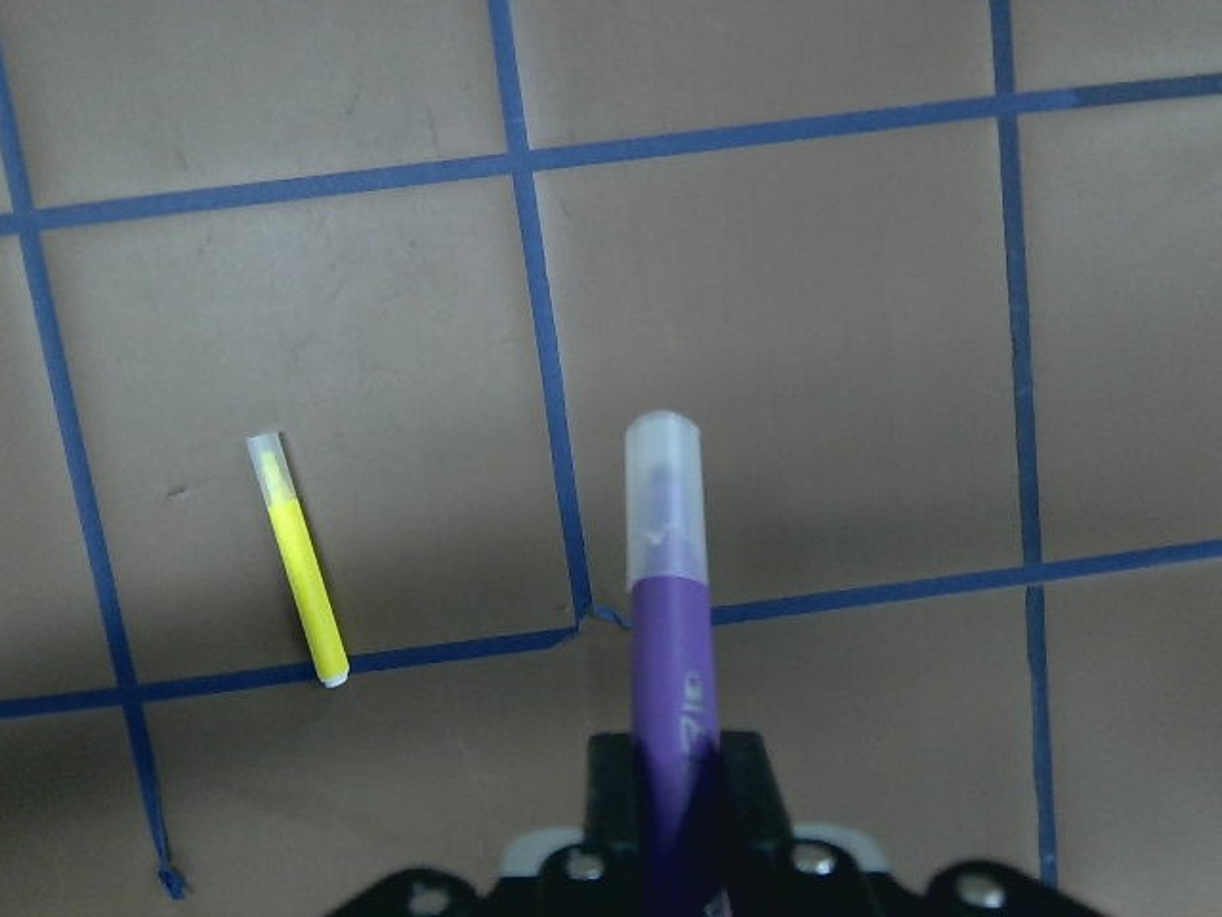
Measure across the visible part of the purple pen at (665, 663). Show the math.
Actual span ≈ 1.4 cm
Endpoints: (633, 666), (711, 661)
Span in pixels = √((711 - 633)² + (666 - 661)²) = 78 px
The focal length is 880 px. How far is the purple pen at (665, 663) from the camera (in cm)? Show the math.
Depth = focal length · actual span / span in pixels = 880 · 1.4 / 78 = 15.8 cm
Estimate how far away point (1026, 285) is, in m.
0.445
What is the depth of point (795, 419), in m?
0.449
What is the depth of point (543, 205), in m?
0.429
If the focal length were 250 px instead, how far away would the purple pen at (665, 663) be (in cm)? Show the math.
Depth = focal length · actual span / span in pixels = 250 · 1.4 / 78 = 4.5 cm
